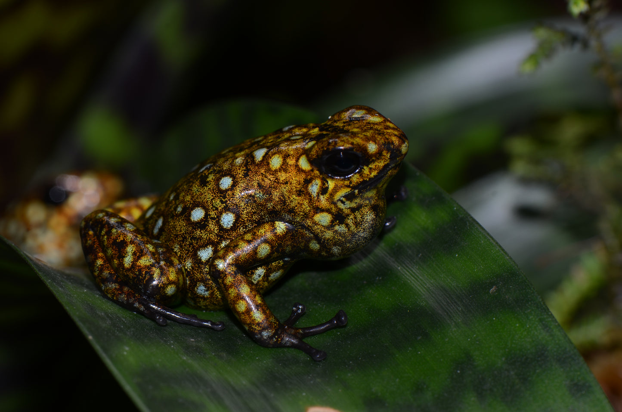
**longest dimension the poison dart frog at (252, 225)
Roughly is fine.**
3 cm

